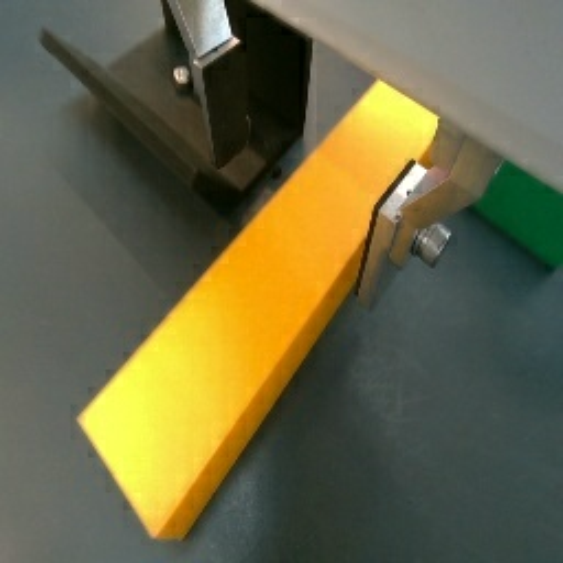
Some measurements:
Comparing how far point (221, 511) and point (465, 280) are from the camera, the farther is point (465, 280).
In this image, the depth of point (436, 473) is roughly 14 cm.
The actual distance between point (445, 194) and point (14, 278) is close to 19 cm.
